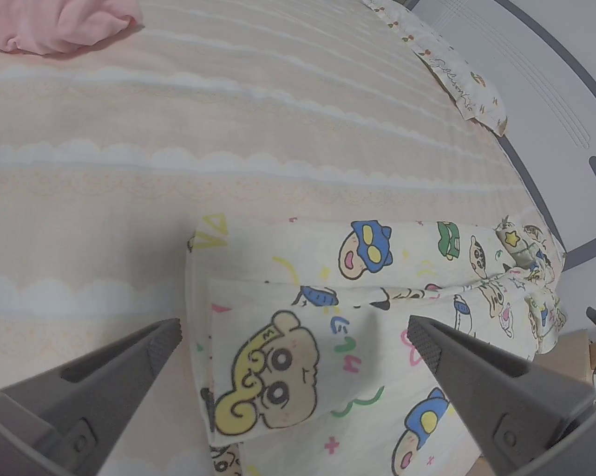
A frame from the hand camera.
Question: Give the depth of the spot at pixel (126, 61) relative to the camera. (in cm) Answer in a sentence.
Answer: From the viewpoint of this photo, the spot at pixel (126, 61) is 13.0 cm away.

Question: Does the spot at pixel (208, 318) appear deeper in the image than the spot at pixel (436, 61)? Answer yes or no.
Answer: no

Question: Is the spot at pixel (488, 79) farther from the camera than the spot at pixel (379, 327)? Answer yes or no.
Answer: yes

